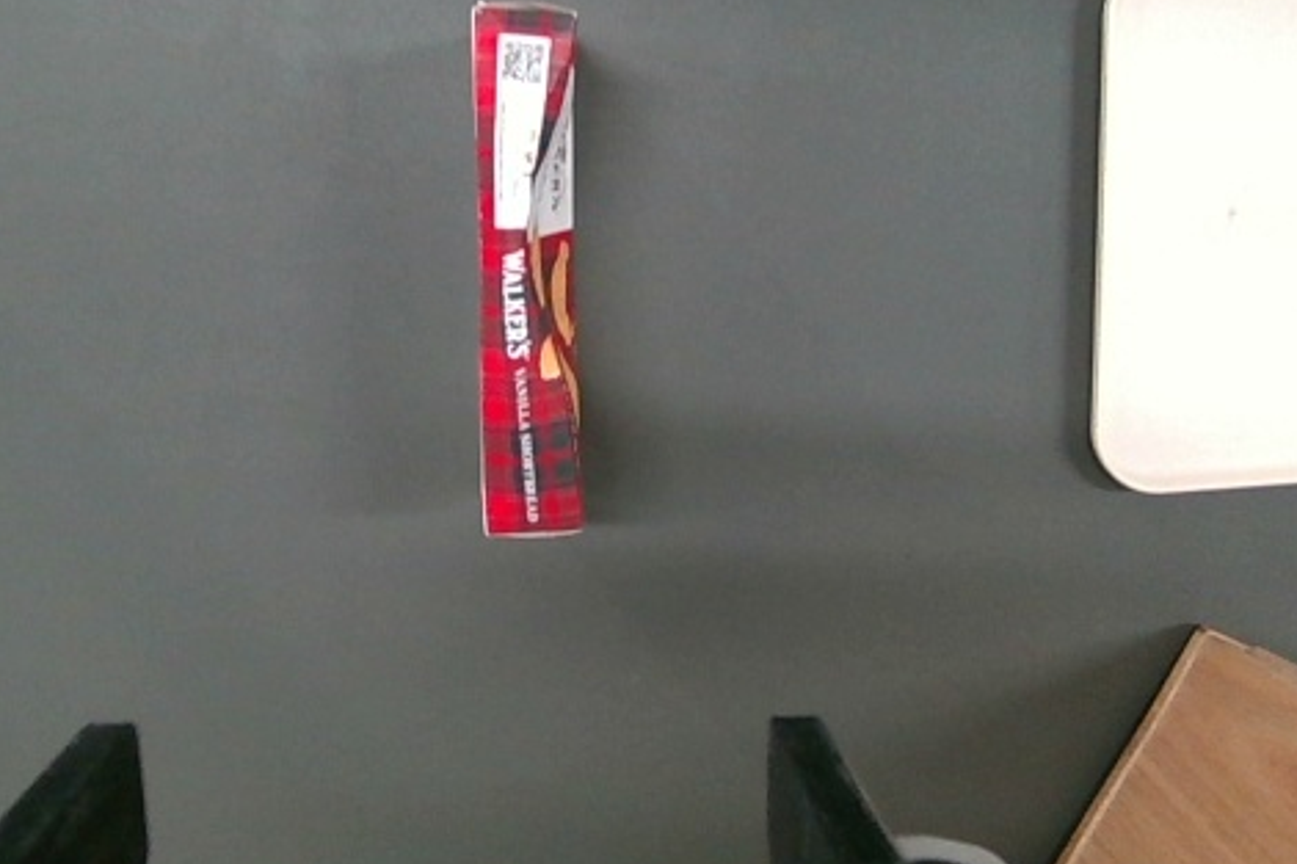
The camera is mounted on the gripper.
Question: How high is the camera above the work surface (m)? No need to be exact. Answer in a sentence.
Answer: It's 0.52 m up.

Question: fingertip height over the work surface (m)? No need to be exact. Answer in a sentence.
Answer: The drop is 0.37 m.

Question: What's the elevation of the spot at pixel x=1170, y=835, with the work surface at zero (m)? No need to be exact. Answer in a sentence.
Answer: Its height is 0.05 m.

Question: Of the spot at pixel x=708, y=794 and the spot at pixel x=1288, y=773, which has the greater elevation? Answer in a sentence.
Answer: It's the spot at pixel x=1288, y=773.

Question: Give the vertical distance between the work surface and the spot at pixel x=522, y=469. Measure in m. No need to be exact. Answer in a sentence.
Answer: Its height is 0.10 m.

